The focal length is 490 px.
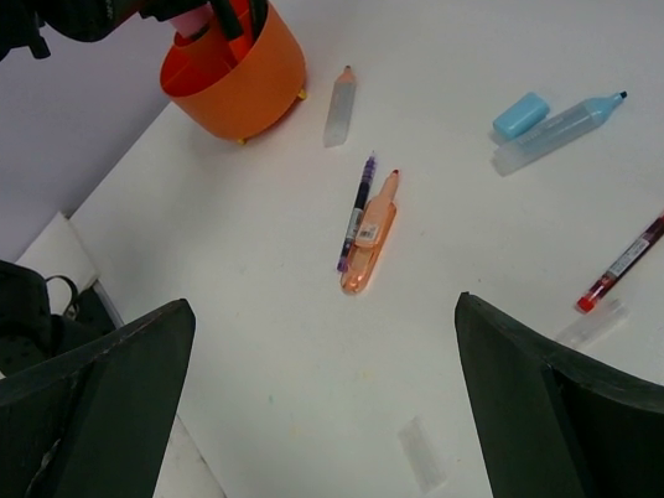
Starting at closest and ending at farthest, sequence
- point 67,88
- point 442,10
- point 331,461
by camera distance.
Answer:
point 331,461
point 442,10
point 67,88

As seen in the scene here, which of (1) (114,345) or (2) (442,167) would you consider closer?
(1) (114,345)

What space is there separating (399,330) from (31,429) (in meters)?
0.311

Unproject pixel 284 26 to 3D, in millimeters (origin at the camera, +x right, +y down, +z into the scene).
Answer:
(-50, -235, 513)

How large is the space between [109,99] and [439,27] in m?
0.454

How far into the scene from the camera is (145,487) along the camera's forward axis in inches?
4.49

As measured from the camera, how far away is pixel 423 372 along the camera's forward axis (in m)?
0.343

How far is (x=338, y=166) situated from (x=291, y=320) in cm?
15.6

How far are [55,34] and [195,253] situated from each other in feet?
1.118

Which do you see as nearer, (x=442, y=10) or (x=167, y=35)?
(x=442, y=10)

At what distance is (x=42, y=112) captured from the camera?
24.96 inches

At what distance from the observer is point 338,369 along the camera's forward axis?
0.377m

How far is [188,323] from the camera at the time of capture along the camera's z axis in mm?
146

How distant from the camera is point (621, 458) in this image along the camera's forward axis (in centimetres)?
6.1

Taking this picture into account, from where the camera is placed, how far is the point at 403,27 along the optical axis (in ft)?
1.705

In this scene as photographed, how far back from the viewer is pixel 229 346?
0.441m

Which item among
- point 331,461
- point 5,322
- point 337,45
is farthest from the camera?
point 337,45

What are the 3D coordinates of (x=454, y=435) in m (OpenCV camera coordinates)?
(0.079, 0.120, 0.314)

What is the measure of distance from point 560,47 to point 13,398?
1.491 feet

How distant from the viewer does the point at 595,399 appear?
0.234ft

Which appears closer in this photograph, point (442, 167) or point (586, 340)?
point (586, 340)

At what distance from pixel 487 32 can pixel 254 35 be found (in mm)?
231

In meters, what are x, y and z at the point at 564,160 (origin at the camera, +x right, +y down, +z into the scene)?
(0.174, -0.066, 0.361)
